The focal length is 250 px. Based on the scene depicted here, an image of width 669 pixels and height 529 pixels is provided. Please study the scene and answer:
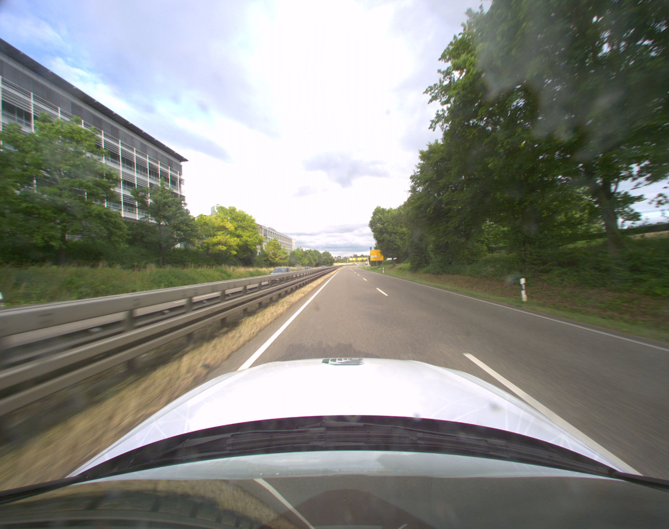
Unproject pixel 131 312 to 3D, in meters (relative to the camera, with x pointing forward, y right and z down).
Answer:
(3.51, -2.91, 0.69)

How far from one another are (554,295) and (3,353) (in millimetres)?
16124

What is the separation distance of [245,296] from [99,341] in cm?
415

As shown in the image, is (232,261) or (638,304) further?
(232,261)

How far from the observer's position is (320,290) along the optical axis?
15024 millimetres

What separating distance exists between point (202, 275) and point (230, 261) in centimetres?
1945

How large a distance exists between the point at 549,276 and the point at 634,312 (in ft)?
18.0

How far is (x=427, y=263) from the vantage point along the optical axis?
3375cm

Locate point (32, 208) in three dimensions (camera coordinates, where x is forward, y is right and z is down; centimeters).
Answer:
(1734, -2123, -374)

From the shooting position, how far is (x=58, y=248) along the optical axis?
18.1 metres

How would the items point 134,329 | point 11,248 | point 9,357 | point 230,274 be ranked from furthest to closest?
point 230,274, point 11,248, point 134,329, point 9,357

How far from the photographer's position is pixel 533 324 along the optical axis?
20.3ft

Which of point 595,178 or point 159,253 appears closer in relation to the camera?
point 595,178

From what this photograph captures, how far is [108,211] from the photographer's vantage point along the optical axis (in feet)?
66.0

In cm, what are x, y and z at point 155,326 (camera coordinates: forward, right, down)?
(342, -252, 86)

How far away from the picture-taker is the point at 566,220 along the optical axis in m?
12.3

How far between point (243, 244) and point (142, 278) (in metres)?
28.4

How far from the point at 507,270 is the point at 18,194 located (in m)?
25.5

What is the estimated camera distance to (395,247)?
50.7 m

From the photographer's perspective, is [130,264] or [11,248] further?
[130,264]

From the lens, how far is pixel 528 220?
14.2 m

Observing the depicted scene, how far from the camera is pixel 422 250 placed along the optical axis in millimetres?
33389

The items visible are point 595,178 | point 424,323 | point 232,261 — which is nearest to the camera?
point 424,323
